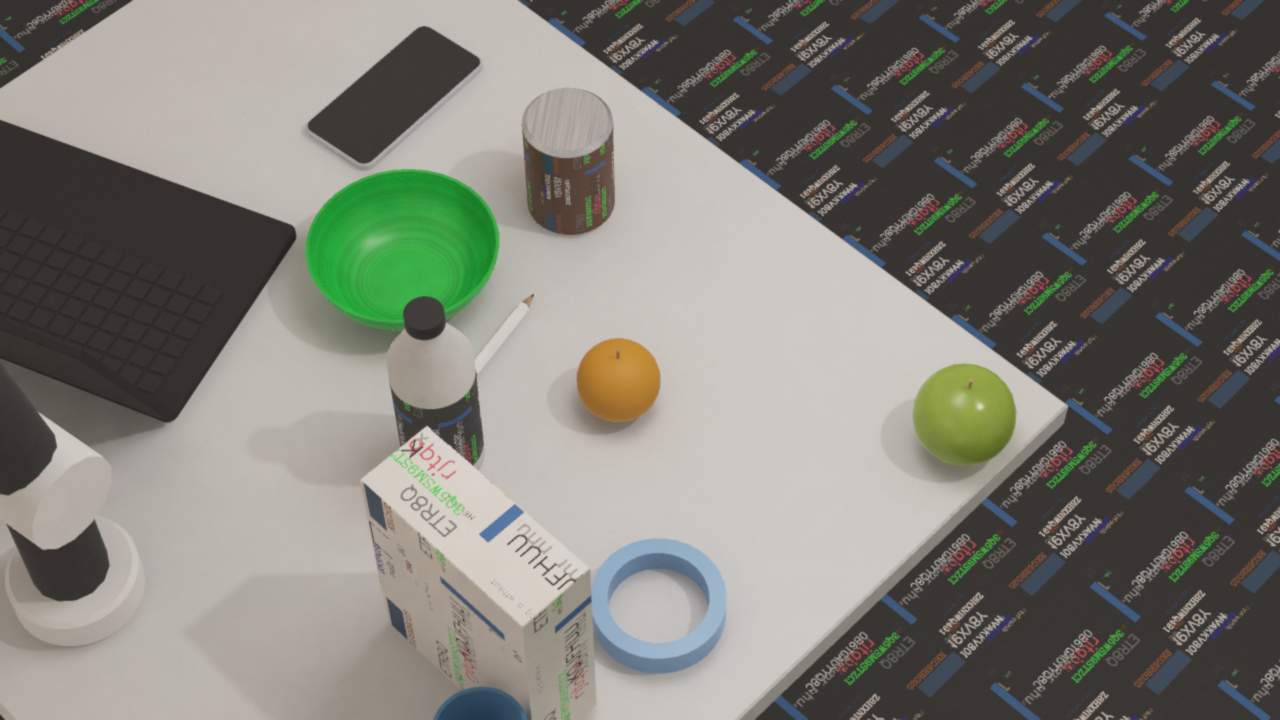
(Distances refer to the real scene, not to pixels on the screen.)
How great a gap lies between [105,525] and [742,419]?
498 mm

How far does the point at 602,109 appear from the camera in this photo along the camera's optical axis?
1.857 m

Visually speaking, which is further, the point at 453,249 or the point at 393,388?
the point at 453,249

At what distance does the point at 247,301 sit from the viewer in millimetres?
1872

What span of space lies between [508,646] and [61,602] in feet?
1.220

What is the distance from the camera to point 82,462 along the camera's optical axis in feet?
5.135

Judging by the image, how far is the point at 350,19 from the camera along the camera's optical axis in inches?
81.29

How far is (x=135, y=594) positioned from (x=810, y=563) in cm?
50.7

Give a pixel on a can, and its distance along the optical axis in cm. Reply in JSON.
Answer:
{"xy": [569, 161], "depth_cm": 183.8}

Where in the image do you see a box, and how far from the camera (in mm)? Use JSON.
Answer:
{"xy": [480, 581], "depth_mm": 1504}

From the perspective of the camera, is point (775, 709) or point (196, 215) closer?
point (196, 215)

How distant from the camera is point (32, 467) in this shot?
1539mm

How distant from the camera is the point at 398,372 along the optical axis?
1.675 metres

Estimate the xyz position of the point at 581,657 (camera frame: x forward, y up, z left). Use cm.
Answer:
(159.4, -20.7, 4.1)

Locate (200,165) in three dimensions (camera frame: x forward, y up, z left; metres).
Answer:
(1.969, 0.167, 0.377)

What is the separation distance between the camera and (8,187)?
1941 mm

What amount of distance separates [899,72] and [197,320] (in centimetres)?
147.1

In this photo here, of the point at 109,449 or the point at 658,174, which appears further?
the point at 658,174

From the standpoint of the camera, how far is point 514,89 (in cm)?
201.6
